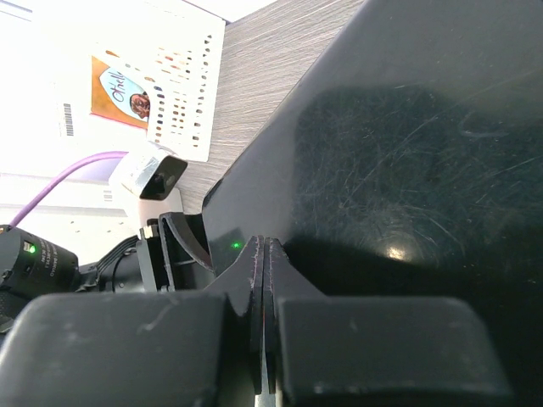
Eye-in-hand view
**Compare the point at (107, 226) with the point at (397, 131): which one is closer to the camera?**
The point at (397, 131) is in front.

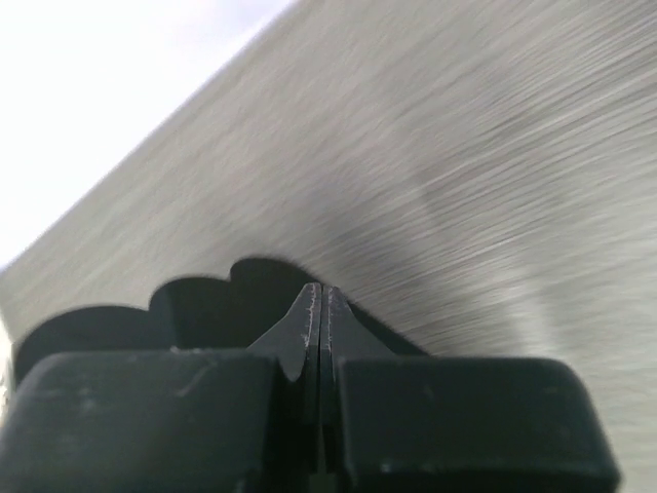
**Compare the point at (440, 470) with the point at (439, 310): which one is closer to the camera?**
The point at (440, 470) is in front.

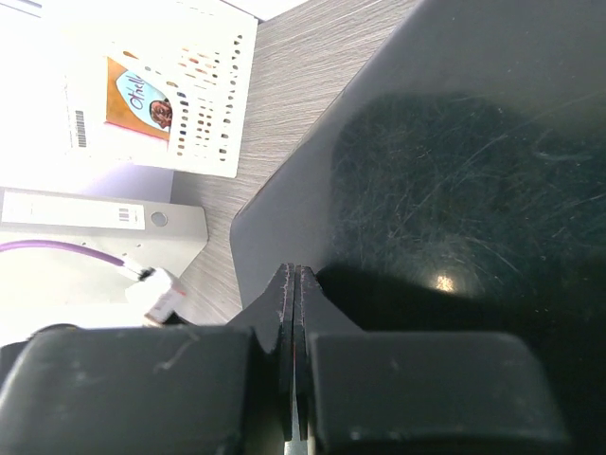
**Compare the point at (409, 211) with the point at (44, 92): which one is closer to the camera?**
The point at (409, 211) is in front.

